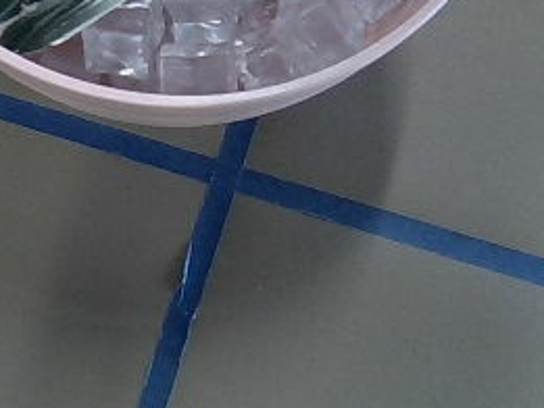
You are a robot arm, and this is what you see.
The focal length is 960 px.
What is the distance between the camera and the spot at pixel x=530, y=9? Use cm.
around 39.3 cm
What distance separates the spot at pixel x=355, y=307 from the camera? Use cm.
around 35.5 cm
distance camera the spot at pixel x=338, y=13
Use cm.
around 32.6 cm
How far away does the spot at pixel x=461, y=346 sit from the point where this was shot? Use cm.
around 35.7 cm
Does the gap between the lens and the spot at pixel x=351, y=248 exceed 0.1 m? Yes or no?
yes
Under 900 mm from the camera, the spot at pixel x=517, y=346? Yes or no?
yes
